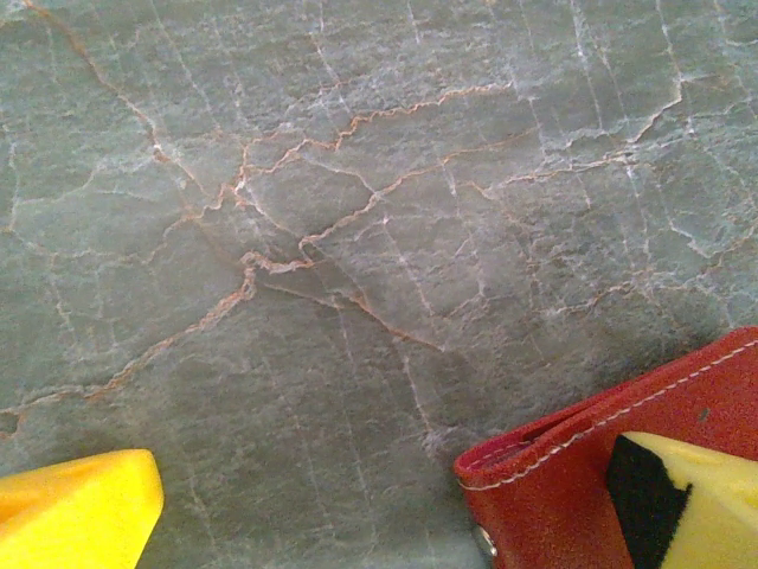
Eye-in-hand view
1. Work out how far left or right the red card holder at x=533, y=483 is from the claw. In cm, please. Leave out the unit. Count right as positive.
+3.1
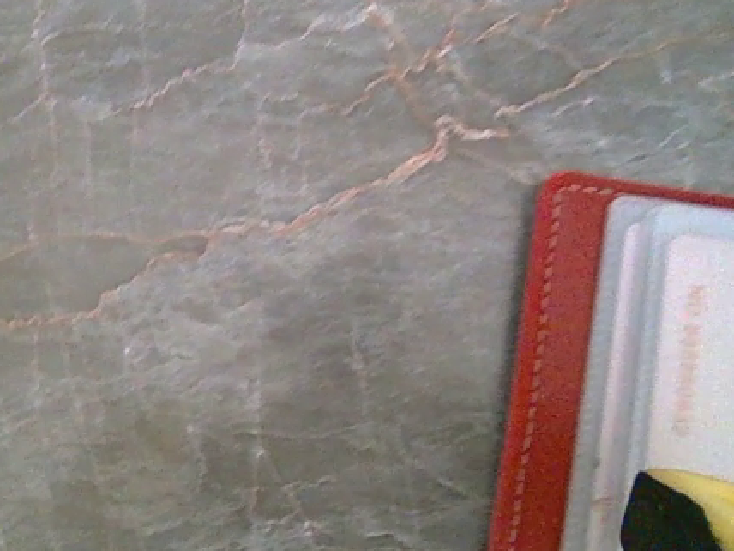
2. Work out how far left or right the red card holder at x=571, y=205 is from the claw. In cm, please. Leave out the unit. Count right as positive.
+5.6
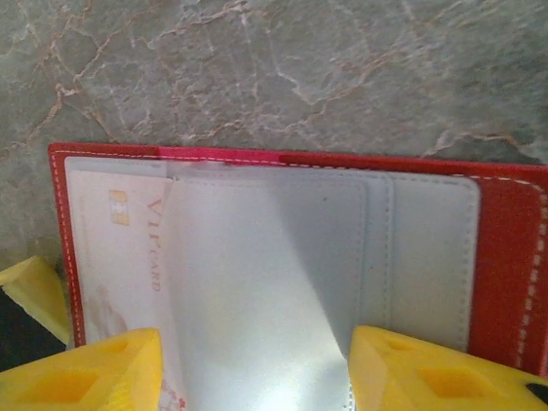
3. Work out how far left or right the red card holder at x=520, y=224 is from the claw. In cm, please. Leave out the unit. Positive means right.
+5.0
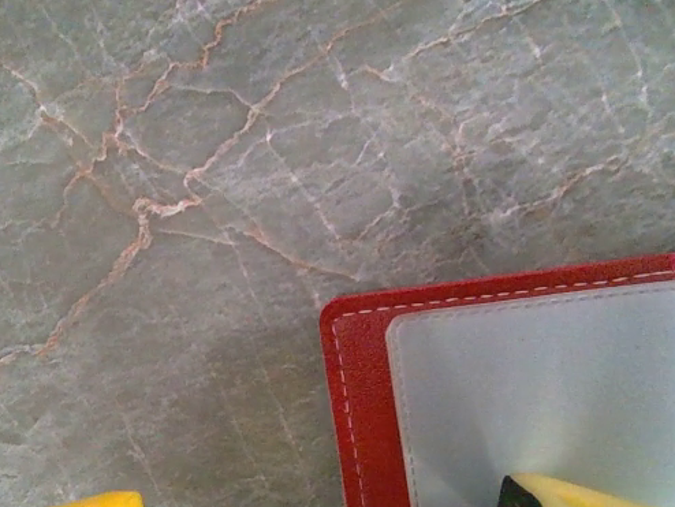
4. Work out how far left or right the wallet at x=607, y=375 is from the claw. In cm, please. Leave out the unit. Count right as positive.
+4.9
